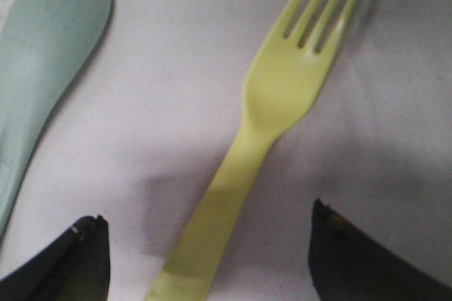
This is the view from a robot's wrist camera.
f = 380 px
How much must you move, and which ways, to put your fingers on the grey-green spoon? Answer in a sentence.
Answer:
The fingertips need to go 5.3 cm left, 6.2 cm up and 4.5 cm forward.
if the hand moves 2 cm straight ahead, does it still fall short of the fork
Answer yes or no.
Answer:
Yes.
Gripper frame: the fork's up/down offset from the tool axis? Answer in a sentence.
Answer:
You need 4.7 cm up.
